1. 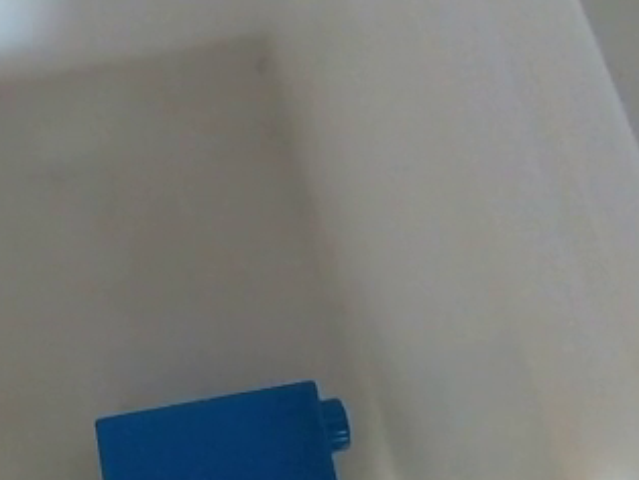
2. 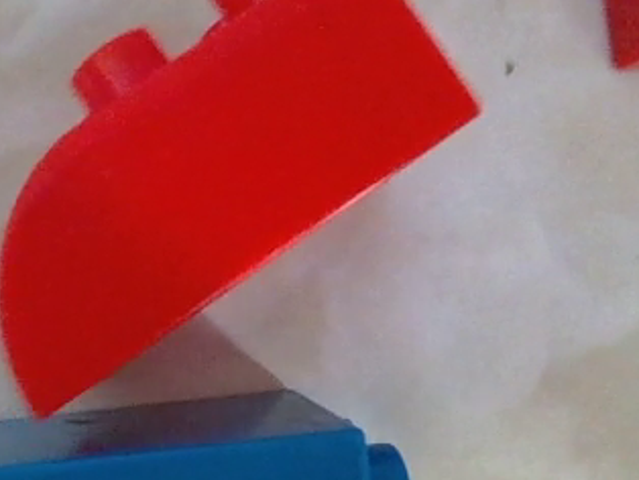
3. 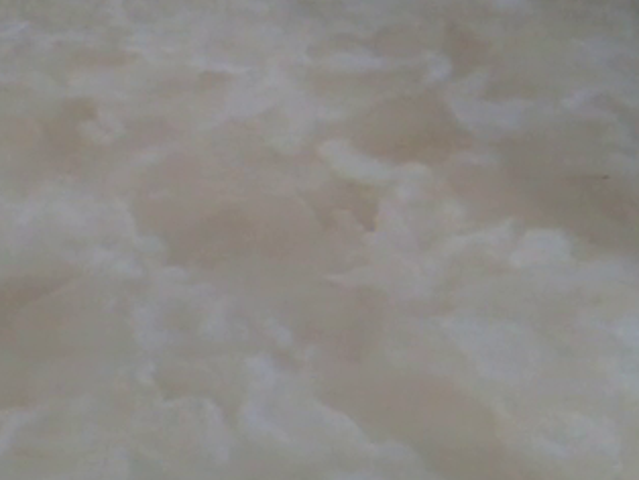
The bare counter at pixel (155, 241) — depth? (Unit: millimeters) 222 mm
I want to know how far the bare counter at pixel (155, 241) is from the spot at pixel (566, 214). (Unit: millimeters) 119 mm
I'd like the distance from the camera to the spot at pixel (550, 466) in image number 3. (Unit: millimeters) 186 mm
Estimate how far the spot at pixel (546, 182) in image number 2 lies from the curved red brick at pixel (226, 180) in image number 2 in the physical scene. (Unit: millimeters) 55 mm
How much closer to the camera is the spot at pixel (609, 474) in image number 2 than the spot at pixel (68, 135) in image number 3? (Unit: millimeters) 143 mm
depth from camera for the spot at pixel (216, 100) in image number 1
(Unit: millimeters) 184 mm
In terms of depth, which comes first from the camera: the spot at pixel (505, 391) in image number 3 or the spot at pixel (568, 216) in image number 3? the spot at pixel (505, 391) in image number 3
